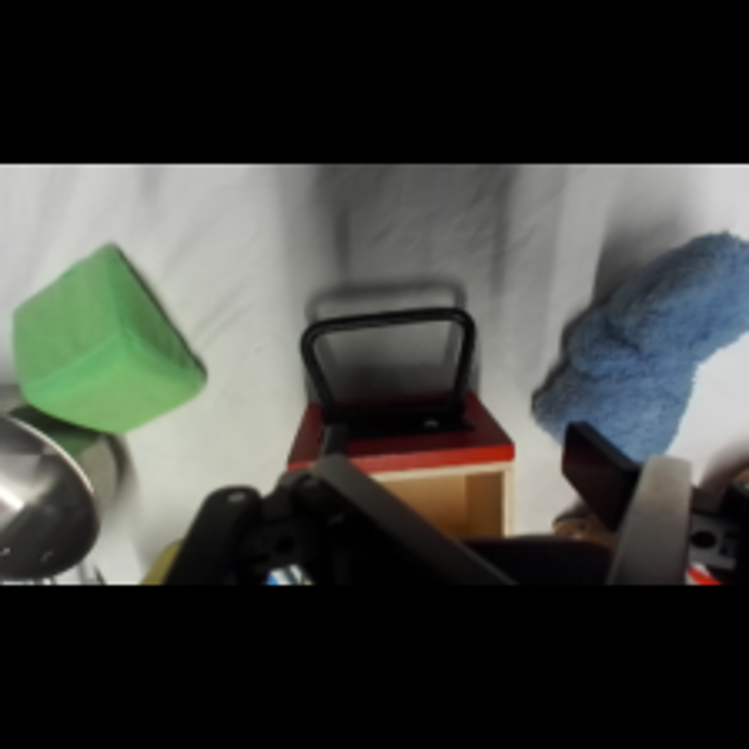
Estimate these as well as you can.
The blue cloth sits 23.7 centimetres from the camera.
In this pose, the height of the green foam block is 4.8 centimetres.
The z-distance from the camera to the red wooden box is 30.4 centimetres.
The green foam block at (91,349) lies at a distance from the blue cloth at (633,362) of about 30.8 centimetres.
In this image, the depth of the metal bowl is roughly 31.0 centimetres.
